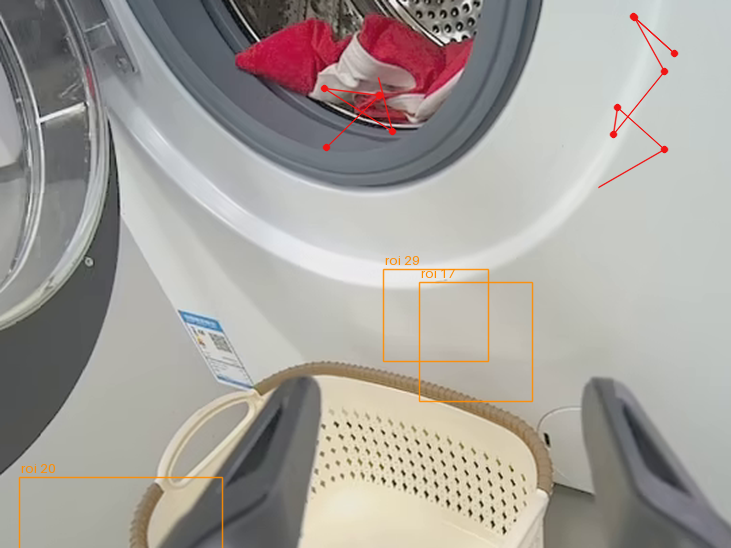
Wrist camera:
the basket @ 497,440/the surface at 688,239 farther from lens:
The basket @ 497,440
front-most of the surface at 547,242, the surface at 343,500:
The surface at 547,242
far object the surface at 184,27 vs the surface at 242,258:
The surface at 242,258
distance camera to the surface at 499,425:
20 inches
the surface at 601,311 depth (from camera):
17 inches
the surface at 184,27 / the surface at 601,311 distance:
15 inches
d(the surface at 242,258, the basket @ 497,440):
11 inches
